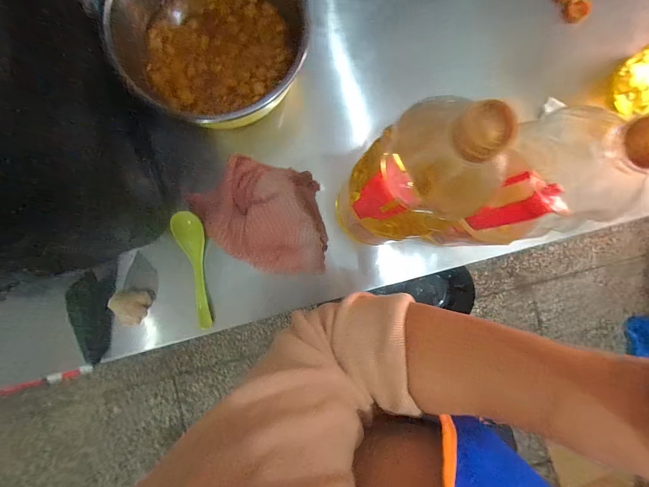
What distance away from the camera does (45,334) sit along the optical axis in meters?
0.74

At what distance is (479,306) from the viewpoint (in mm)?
1389

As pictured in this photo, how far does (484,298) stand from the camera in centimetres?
139.3

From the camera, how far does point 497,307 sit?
1391 millimetres

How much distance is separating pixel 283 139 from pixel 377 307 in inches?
20.08

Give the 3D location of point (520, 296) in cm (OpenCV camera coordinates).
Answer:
(92.2, 24.8, 141.9)

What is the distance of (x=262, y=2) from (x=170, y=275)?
16.89 inches

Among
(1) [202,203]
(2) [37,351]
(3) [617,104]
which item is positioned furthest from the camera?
(2) [37,351]

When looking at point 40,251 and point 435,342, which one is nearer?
point 435,342

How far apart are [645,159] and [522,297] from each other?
146.7 cm

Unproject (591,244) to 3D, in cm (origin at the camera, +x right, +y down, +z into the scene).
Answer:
(133.7, 0.3, 151.1)

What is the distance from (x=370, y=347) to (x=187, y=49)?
488mm

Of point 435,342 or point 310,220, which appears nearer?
point 435,342

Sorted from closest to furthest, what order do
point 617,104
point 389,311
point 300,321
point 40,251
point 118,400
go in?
point 389,311
point 300,321
point 40,251
point 617,104
point 118,400

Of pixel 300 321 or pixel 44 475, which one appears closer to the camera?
pixel 300 321

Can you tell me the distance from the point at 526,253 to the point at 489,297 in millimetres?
285

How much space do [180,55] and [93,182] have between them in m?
0.26

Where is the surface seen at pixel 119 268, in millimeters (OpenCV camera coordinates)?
(-309, 38, 456)

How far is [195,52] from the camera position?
1.465 ft

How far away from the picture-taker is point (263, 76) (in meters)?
0.45

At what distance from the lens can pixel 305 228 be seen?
0.44 meters

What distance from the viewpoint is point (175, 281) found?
489 mm

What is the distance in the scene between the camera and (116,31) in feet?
1.36
